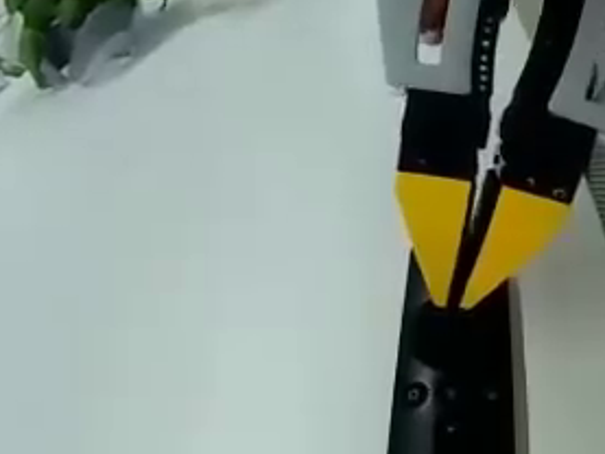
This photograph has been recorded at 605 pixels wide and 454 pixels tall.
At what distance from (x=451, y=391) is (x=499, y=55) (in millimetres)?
305

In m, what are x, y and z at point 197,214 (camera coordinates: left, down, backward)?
(0.058, -0.008, -0.248)

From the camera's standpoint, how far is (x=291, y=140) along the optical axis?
0.282 m

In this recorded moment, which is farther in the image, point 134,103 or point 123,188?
point 134,103

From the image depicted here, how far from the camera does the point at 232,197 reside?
0.827 feet

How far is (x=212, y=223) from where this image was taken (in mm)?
239

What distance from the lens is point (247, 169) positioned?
269mm

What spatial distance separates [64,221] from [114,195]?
0.140 ft

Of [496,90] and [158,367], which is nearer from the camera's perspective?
[158,367]

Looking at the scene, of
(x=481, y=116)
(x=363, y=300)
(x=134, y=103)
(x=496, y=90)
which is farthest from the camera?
(x=134, y=103)

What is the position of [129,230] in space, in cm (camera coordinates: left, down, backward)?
(10.2, -0.1, -25.8)

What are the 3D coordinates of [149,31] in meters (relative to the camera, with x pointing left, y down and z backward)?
(0.257, -0.302, -0.649)

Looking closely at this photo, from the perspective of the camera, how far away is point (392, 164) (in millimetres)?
240

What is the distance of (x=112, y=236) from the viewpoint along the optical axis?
259mm

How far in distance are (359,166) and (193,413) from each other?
15.0 cm

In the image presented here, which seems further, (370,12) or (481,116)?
(370,12)

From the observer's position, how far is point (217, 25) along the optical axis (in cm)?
55.5

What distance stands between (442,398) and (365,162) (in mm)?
153

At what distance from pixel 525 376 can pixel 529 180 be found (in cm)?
7.2

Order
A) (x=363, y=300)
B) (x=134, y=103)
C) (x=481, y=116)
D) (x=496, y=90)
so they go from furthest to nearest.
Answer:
(x=134, y=103) → (x=496, y=90) → (x=363, y=300) → (x=481, y=116)

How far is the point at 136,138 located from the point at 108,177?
1.94 inches

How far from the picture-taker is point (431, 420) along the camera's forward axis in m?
0.116

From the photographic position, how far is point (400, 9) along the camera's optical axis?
0.327ft
